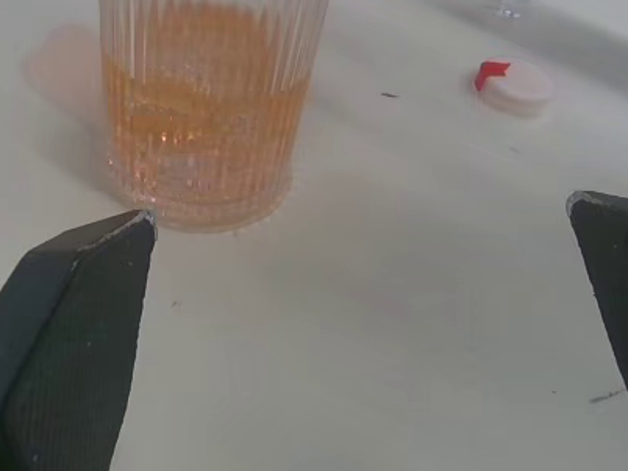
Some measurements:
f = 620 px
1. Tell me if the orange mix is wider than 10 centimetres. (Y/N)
N
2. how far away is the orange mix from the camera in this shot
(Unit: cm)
17.7
